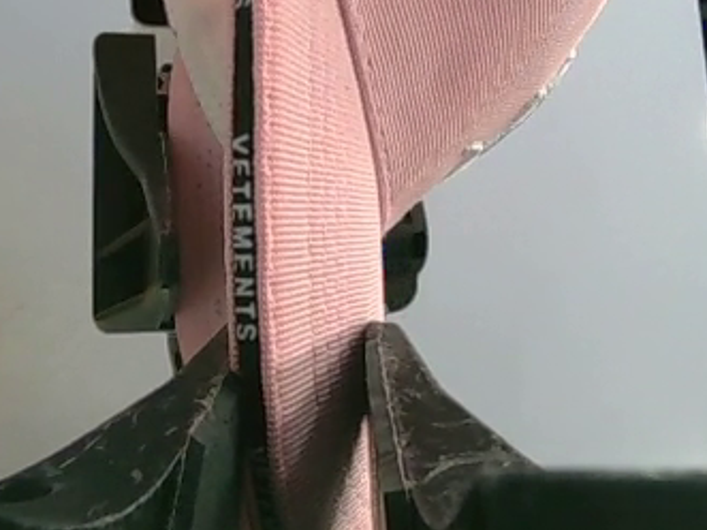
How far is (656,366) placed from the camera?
936 mm

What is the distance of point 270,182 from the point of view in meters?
0.111

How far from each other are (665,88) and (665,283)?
0.209m

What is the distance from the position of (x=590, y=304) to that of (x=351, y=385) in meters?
0.822

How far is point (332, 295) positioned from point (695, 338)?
0.907 metres

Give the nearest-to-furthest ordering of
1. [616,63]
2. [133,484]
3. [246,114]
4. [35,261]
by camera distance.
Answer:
[133,484], [246,114], [35,261], [616,63]

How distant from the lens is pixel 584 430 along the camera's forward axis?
929mm

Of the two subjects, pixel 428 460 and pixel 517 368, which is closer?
pixel 428 460

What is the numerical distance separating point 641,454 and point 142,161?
85.0cm

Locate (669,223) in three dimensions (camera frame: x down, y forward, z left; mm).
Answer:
(-44, 890, -336)

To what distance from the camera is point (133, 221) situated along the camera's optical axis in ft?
0.886

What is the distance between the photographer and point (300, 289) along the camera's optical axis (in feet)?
0.383

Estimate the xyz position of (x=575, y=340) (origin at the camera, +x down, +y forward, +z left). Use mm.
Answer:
(80, 897, -237)

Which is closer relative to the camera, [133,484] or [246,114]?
[133,484]

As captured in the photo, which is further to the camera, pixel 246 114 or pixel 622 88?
pixel 622 88

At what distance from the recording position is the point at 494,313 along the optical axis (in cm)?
85.9

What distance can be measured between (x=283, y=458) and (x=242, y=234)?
1.14 inches

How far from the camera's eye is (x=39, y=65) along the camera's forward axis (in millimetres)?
720

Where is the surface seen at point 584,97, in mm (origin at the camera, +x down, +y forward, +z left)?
(-165, 823, -227)

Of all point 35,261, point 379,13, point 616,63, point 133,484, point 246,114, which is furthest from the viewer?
point 616,63

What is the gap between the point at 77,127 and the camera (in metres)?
0.740

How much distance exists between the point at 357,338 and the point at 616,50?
765 mm

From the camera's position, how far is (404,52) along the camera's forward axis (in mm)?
142
